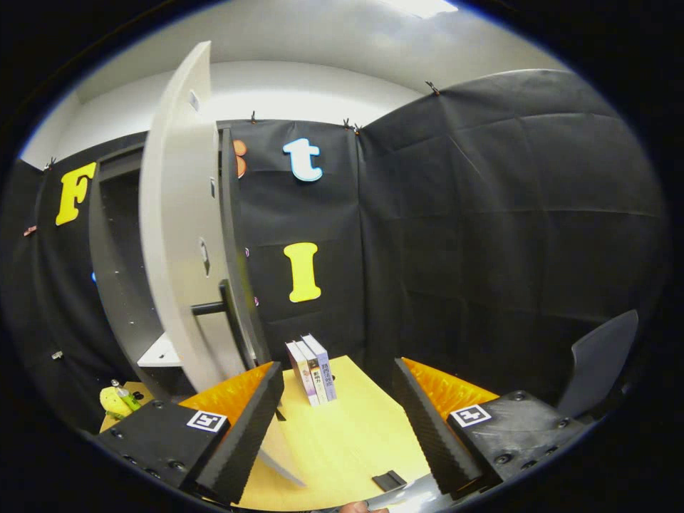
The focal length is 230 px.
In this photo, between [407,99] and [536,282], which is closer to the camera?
[536,282]

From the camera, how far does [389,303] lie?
3.357 feet

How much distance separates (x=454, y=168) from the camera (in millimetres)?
669

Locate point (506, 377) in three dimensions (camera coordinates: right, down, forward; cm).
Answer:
(56.6, 46.3, 53.6)

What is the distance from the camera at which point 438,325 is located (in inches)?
31.60

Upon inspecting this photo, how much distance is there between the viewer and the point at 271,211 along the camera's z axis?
2.952 ft

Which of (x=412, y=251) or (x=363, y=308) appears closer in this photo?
(x=412, y=251)

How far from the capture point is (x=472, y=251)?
26.32 inches

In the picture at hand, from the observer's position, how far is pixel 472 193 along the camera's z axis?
0.632 m

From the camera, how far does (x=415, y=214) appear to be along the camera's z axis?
849 millimetres

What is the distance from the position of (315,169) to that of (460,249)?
0.706m

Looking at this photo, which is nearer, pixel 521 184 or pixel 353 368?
pixel 521 184

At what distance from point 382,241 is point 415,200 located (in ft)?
0.866

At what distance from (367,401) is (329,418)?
5.54 inches

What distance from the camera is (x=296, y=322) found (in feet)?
3.249

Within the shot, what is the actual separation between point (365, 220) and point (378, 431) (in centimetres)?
96.5

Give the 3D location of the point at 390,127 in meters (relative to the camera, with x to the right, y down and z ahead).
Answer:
(0.213, -0.655, 0.866)
